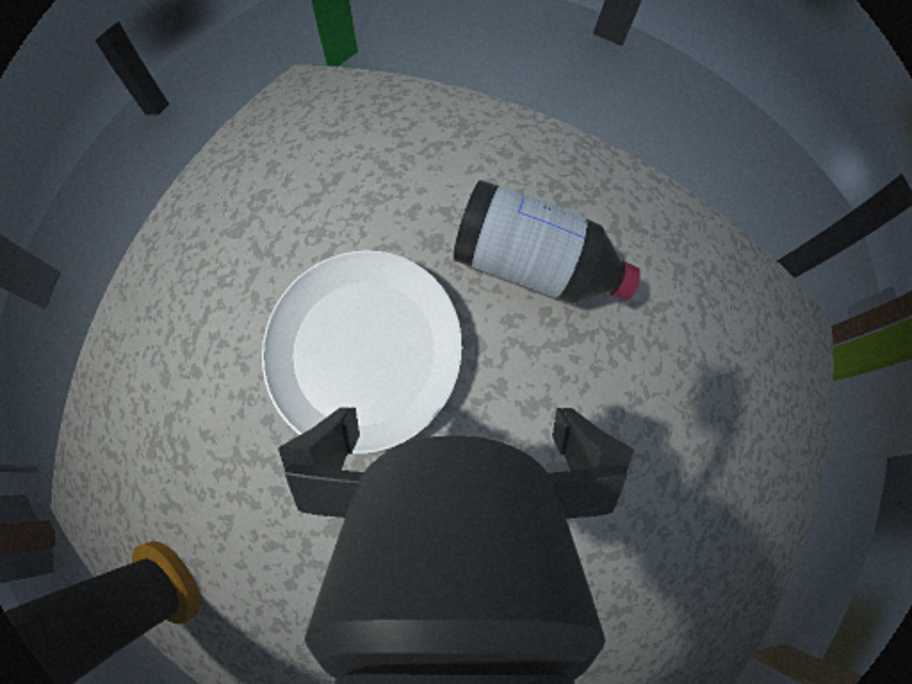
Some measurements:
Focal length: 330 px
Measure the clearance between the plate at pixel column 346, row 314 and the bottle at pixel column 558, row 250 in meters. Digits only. 0.020
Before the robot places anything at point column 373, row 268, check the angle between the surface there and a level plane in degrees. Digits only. 43
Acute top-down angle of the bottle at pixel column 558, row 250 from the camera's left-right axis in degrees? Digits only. 20
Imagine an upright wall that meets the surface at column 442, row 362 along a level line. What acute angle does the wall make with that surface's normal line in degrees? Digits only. 41
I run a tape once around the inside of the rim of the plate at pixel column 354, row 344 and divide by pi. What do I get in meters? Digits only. 0.149
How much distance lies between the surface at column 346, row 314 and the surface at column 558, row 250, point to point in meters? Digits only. 0.166
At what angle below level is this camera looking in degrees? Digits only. 75
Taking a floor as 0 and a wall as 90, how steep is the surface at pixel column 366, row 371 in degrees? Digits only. 0
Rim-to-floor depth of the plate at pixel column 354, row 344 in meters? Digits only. 0.018
